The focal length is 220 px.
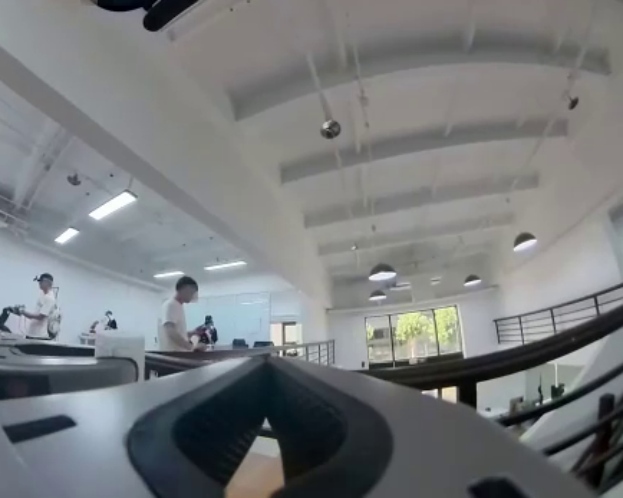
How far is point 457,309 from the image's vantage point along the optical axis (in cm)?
593.3

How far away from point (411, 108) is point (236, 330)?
5.87m

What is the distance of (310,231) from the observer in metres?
5.08

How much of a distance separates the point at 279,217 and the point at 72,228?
160.98 inches

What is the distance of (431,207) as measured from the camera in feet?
14.50

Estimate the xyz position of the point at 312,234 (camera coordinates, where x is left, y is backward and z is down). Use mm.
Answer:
(-23, -5202, -342)

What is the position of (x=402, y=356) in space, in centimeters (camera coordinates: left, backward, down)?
(-261.8, -565.7, 293.1)

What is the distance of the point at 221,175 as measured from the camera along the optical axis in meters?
1.94

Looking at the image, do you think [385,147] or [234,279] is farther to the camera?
[234,279]

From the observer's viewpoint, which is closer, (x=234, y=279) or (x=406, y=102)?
(x=406, y=102)

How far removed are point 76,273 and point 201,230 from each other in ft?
12.39

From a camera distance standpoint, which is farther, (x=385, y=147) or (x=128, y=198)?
(x=385, y=147)

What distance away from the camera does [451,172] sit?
12.111 feet

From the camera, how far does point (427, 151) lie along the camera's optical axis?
3039mm

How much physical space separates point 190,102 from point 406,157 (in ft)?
10.01

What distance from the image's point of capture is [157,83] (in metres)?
1.17

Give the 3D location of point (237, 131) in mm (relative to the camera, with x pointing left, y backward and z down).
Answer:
(852, -2363, -1458)

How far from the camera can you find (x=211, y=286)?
5.75 meters

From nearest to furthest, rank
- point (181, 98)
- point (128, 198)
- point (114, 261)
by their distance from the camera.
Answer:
1. point (181, 98)
2. point (128, 198)
3. point (114, 261)

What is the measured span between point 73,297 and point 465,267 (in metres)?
11.03

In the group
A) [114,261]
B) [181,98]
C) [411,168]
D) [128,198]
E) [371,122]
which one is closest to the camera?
[181,98]

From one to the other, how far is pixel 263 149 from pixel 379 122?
167.2 centimetres

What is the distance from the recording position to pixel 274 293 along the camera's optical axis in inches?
223.70
